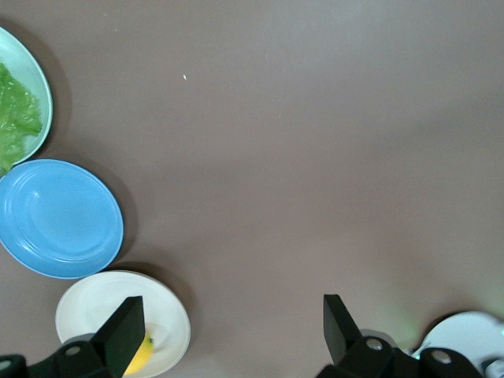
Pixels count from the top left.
The gripper's remaining advance to be level with the lettuce located at 20,106 is 27.7 cm.
The straight-line distance between the gripper tips and the lemon located at 140,362 is 43.8 cm.
To grasp the lettuce located at 20,106, the jaws have to slide left.
The vertical component of the lettuce located at 20,106's offset from the gripper axis, in the wrist image, is 14.5 cm up.
